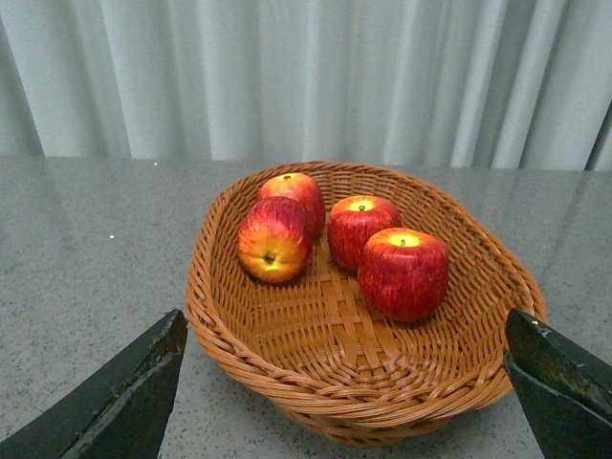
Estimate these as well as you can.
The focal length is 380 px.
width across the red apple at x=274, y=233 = 6 centimeters
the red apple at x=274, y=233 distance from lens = 31 centimeters
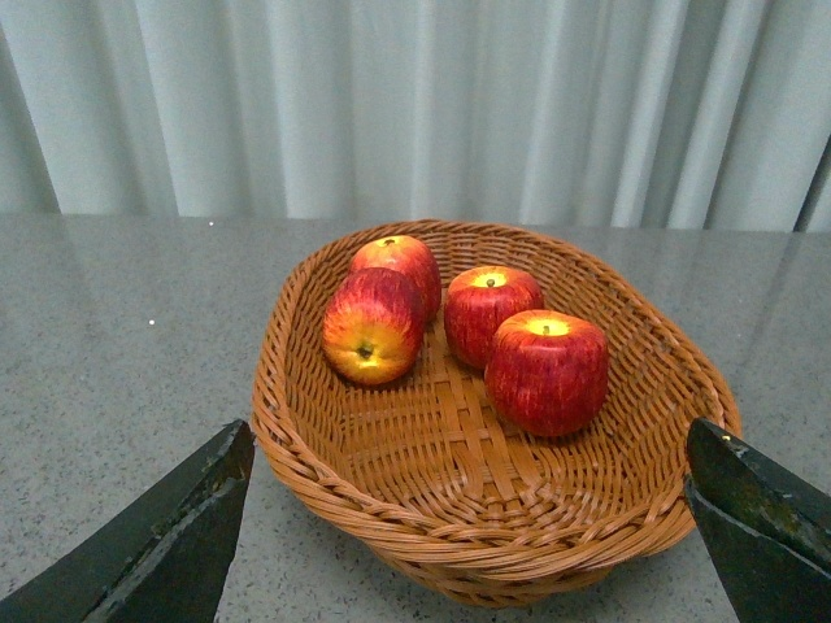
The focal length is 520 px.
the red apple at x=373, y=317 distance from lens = 31 centimeters
